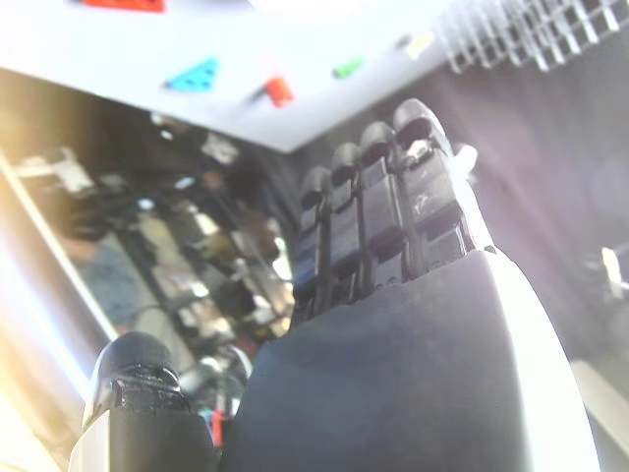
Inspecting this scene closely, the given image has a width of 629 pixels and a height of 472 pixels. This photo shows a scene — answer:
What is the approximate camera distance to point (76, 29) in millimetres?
206

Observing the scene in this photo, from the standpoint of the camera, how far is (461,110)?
0.839 m

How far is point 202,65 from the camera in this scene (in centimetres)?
32.1

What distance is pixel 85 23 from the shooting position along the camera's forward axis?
20.6 centimetres

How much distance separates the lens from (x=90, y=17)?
0.670ft

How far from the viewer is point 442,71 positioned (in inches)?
32.16

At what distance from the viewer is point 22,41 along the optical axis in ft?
0.626
